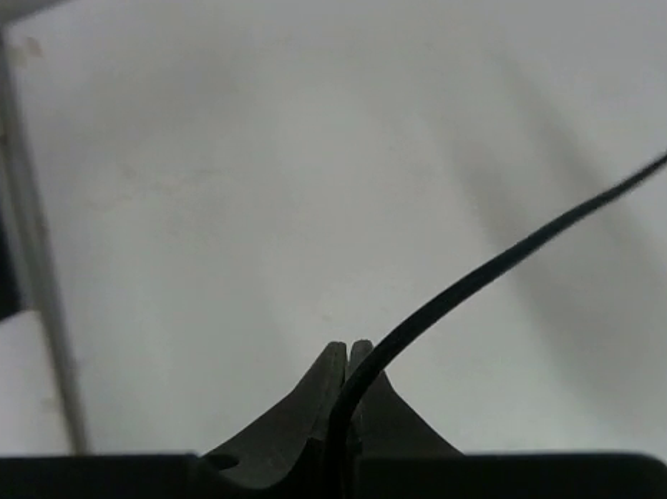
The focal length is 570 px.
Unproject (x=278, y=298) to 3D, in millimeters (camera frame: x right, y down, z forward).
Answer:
(-45, 41, 474)

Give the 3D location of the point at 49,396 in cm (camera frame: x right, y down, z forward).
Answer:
(-23.7, 12.3, 47.8)

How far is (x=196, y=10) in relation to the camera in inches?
24.11

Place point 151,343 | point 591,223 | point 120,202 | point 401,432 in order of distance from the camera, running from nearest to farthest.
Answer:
1. point 401,432
2. point 591,223
3. point 151,343
4. point 120,202

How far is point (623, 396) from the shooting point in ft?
1.281

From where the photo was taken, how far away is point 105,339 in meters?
0.492

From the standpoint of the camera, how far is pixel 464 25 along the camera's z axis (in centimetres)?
54.0

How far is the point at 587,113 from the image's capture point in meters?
0.480

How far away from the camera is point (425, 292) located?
0.450m

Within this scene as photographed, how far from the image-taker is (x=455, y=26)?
54.1 centimetres

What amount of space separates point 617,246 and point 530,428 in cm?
16.0

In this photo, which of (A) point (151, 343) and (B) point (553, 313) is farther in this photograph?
(A) point (151, 343)

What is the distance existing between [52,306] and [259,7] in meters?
0.355

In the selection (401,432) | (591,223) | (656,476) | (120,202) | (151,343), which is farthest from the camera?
(120,202)

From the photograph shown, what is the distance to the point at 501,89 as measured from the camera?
50.6cm

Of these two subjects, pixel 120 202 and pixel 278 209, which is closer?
pixel 278 209

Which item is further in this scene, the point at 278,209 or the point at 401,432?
the point at 278,209

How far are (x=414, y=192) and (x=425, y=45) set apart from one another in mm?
155

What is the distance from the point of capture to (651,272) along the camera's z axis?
419mm

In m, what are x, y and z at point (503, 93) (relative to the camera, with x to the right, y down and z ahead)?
(0.152, -0.139, 0.504)

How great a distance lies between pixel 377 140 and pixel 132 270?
24.6cm

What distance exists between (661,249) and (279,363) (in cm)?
31.4

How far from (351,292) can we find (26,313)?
29.0cm
